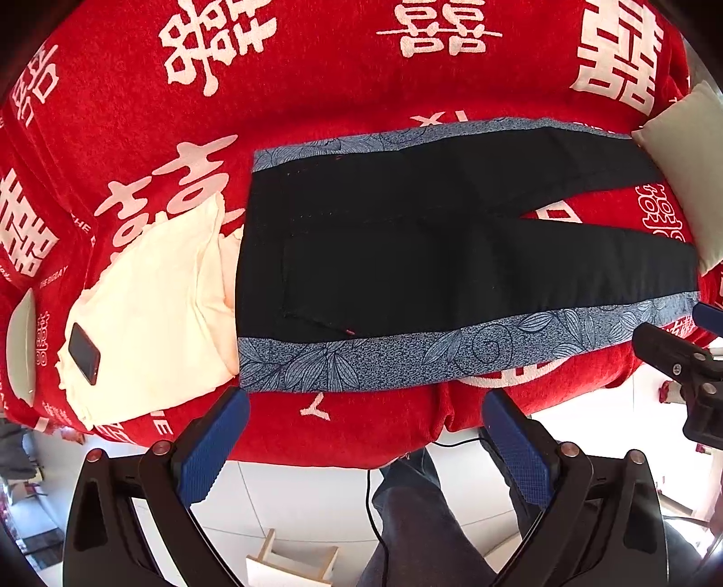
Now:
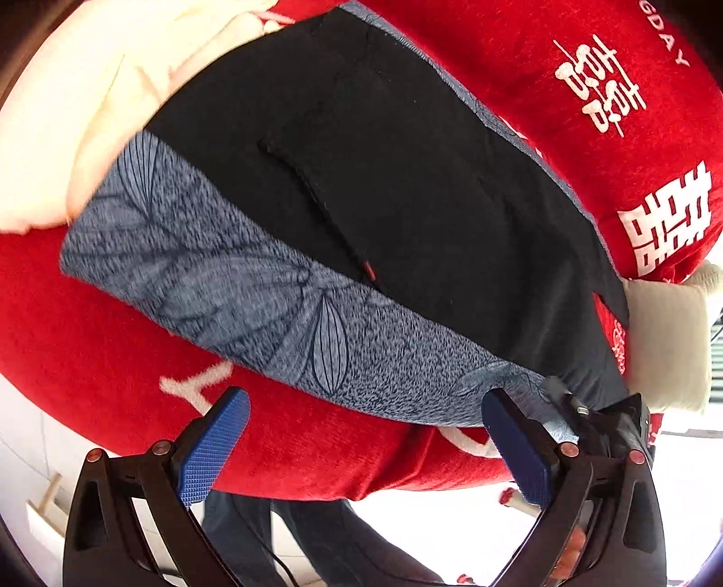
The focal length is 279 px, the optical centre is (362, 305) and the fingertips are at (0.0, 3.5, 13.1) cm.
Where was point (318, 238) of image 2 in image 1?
[324, 333]
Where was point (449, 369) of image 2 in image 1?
[413, 353]
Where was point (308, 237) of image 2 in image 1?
[320, 335]
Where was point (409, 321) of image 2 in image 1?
[376, 343]
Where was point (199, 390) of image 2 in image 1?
[315, 408]
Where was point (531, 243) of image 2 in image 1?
[445, 234]
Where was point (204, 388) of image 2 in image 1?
[317, 406]
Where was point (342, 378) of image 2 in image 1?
[357, 380]
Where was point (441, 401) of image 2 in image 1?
[418, 370]
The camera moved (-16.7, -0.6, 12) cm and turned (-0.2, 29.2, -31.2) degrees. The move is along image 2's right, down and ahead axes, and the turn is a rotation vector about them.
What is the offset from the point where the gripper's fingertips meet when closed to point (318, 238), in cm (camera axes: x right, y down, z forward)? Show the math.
In image 1: (324, 333)
Lens distortion: small
Without the rotation = (324, 333) rotated by (0.2, -29.2, 31.2) degrees = (148, 264)
Shift in x = 148 - 318 = -170 px
Pixels from centre = 148 - 362 = -214 px
Depth = (focal length · move right - pixels from centre · move ahead) / shift = (279 · (-16.7) - (-214) · 12) / (-170) = (-4659.3 - (-2568)) / (-170) = -2091.3 / (-170) = 12.3 cm
Right of the camera = (x - centre x) · depth / focal length = (318 - 362) · 12.3 / 279 = -1.9 cm
Down from the camera = (y - centre y) · depth / focal length = (238 - 305) · 12.3 / 279 = -3.0 cm
From the fingertips = (right, down, depth) - fingertips = (-1.9, -3.0, 12.3) - (0.0, 3.5, 13.1) = (-1.9, -6.5, -0.8) cm
Between the fingers? no
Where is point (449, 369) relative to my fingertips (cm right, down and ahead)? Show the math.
In image 1: (413, 353)
Lens distortion: small
Without the rotation = (413, 353) rotated by (0.2, -29.2, 31.2) degrees = (239, 335)
Shift in x = 239 - 449 = -210 px
Pixels from centre = 239 - 362 = -123 px
Depth = (focal length · move right - pixels from centre · move ahead) / shift = (279 · (-16.7) - (-123) · 12) / (-210) = (-4659.3 - (-1476)) / (-210) = -3183.3 / (-210) = 15.2 cm
Right of the camera ≈ 5.0 cm
Down from the camera ≈ 3.6 cm
From the fingertips = (right, down, depth) - fingertips = (5.0, 3.6, 15.2) - (0.0, 3.5, 13.1) = (5.0, 0.1, 2.1) cm
Between the fingers? no
